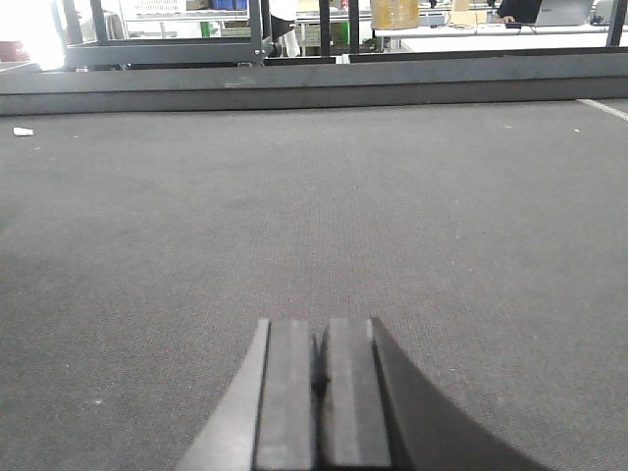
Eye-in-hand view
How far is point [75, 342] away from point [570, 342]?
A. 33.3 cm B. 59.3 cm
A
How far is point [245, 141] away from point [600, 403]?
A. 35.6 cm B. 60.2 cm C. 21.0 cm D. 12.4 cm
B
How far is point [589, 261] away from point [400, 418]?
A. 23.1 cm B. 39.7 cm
B
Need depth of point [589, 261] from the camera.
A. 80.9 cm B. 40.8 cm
B
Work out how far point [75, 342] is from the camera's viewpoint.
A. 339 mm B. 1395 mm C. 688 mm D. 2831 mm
A
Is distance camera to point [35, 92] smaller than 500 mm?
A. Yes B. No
B
